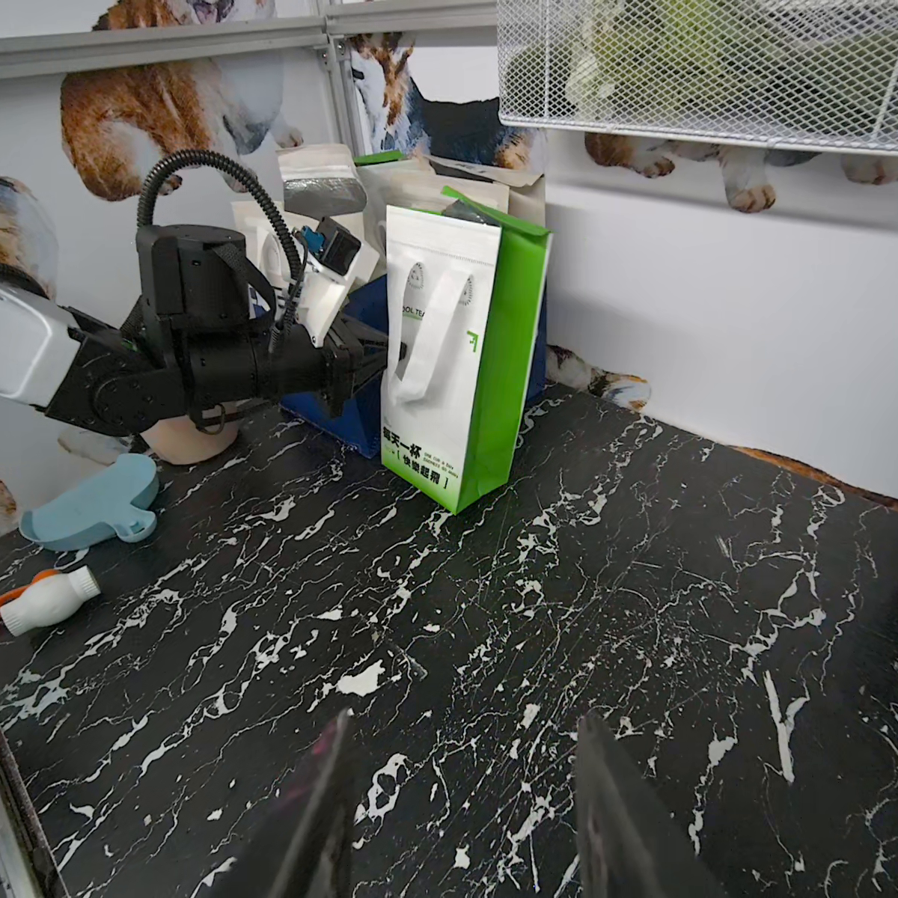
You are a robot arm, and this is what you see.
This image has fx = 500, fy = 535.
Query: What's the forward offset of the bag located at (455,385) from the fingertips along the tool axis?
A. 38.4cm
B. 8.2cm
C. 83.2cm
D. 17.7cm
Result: A
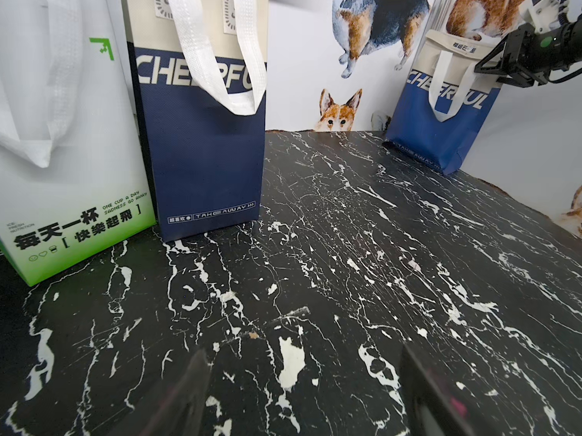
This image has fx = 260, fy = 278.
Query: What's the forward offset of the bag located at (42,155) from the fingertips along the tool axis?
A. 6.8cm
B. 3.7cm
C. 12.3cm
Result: C
